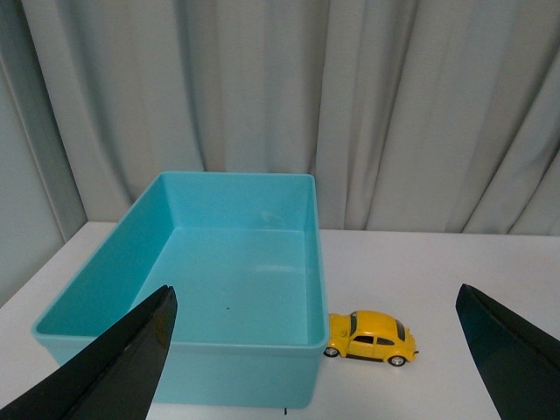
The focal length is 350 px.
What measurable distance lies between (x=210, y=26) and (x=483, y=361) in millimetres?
474

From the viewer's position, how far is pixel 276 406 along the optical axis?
0.327 meters

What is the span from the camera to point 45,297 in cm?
46.2

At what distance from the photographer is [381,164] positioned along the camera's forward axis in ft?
1.717

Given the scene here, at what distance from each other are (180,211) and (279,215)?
0.163 metres

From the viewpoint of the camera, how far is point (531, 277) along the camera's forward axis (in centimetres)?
50.0

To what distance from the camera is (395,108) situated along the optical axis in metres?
0.474

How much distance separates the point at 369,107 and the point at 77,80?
1.305 feet

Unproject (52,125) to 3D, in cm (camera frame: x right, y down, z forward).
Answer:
(-33.8, -13.3, 51.6)

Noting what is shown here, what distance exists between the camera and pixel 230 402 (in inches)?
12.72

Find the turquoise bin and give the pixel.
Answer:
(228,372)

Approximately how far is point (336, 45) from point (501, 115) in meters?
0.257

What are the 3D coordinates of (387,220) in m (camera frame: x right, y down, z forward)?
(0.179, 0.008, 0.580)

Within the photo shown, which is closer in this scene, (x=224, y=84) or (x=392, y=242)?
(x=224, y=84)

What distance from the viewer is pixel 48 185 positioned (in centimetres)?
51.9

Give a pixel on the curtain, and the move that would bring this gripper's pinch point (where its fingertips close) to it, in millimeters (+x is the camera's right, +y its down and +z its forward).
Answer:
[394,115], offset (149, -159, 378)

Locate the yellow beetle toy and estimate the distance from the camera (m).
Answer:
(367, 336), 0.357 m

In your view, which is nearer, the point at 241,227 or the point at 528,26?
the point at 528,26

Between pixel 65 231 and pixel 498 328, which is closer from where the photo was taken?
pixel 498 328

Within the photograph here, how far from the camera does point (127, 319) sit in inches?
3.20
